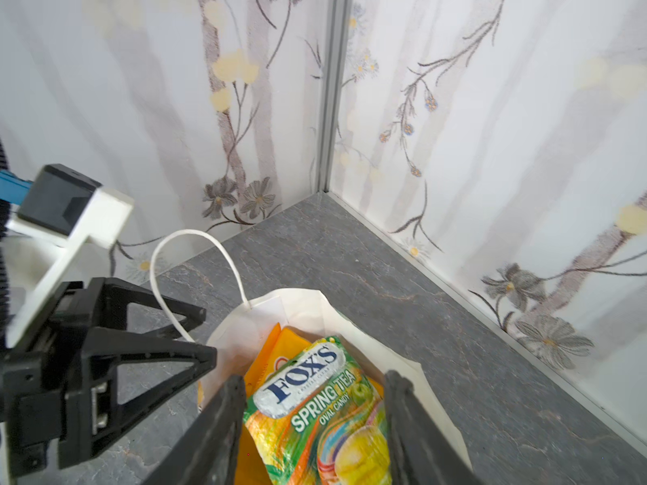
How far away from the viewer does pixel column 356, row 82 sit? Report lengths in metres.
0.588 m

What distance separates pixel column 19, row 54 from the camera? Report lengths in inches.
11.6 in

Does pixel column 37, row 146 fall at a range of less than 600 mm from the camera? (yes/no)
yes

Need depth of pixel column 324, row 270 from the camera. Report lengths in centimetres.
60.6 cm

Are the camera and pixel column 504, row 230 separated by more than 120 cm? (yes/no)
no

